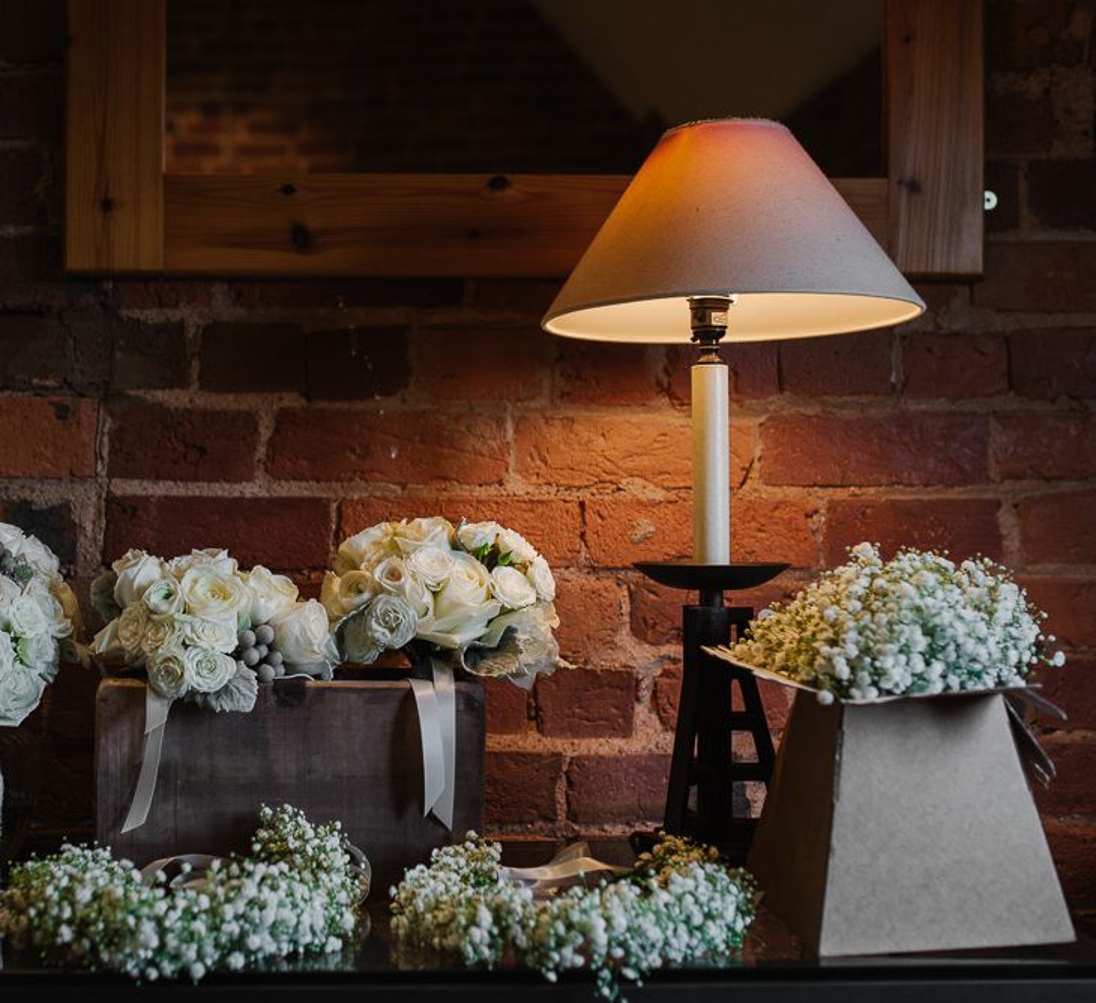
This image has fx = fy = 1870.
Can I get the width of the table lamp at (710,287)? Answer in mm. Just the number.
304

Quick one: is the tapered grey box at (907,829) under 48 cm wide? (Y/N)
Y

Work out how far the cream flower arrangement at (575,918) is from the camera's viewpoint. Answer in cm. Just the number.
128.2

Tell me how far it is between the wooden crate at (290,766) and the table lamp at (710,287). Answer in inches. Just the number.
19.5

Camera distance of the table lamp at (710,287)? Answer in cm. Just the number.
143.0

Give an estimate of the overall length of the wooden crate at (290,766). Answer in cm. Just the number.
30.1

